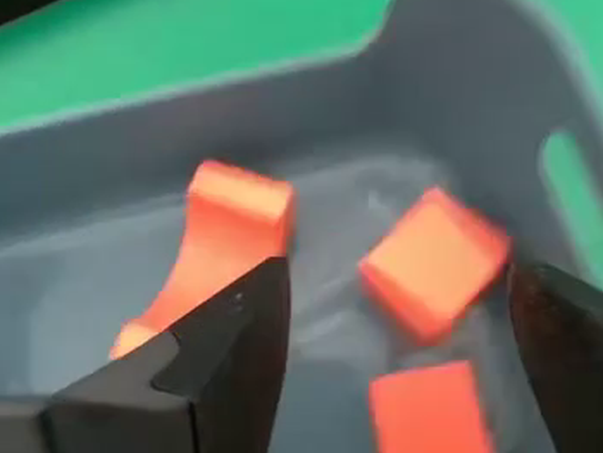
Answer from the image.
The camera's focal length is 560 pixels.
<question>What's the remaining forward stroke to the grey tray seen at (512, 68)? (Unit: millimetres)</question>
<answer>About 47 millimetres.</answer>
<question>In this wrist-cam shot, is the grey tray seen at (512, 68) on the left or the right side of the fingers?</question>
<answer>Right.</answer>
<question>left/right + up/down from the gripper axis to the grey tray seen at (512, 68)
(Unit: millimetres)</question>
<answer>Right by 32 millimetres, then up by 37 millimetres.</answer>
